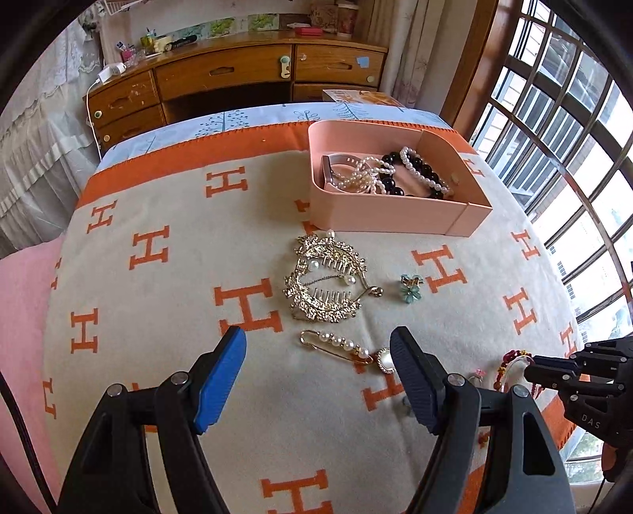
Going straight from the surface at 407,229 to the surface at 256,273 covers 0.14 metres.
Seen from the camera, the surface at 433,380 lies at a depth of 0.07 metres.
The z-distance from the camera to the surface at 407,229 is 0.22 metres.
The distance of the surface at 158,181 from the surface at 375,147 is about 0.27 metres.
